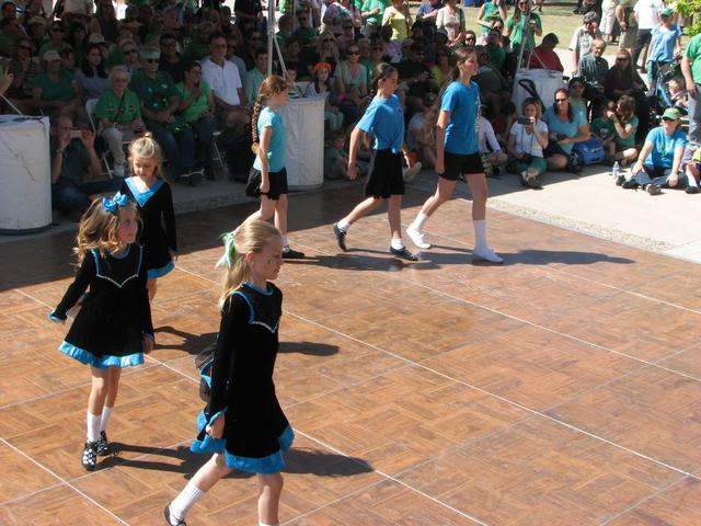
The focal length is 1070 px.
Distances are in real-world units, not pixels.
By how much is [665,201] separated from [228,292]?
28.7 feet

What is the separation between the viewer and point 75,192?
10102 millimetres

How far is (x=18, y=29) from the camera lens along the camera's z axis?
1302 cm

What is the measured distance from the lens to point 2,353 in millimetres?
6953

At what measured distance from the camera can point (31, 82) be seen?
11547 mm

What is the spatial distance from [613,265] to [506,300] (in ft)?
5.19

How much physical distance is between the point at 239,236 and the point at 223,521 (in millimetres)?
1517

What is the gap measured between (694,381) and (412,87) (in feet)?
26.7

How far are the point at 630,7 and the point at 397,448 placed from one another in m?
19.6

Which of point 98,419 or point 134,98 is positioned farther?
point 134,98

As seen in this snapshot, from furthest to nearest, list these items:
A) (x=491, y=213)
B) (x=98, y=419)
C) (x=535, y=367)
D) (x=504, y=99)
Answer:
(x=504, y=99)
(x=491, y=213)
(x=535, y=367)
(x=98, y=419)

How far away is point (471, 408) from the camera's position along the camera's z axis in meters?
6.52

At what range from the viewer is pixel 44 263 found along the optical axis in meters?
8.84

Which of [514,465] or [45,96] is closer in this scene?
[514,465]

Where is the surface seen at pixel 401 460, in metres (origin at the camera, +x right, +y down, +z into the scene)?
(0.28, 1.07, 5.80)

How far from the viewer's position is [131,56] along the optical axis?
12539 millimetres

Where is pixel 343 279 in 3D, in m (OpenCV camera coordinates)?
(-0.06, 0.14, 8.83)

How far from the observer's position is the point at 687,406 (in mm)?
6727

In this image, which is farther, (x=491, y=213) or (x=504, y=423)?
(x=491, y=213)

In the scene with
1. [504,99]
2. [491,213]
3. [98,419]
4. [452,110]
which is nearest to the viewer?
[98,419]

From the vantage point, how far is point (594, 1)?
2744 centimetres

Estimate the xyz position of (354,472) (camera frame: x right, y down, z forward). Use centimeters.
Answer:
(2, 111, 566)

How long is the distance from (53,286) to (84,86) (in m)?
4.51
